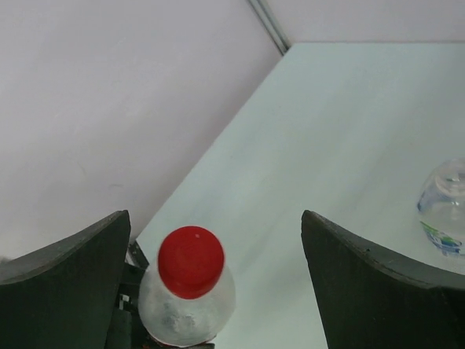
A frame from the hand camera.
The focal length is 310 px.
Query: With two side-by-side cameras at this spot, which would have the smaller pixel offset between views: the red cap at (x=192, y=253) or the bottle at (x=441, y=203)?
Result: the bottle
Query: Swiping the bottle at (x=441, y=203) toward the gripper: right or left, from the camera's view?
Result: left
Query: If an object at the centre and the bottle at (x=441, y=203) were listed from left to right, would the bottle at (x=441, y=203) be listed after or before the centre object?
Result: after
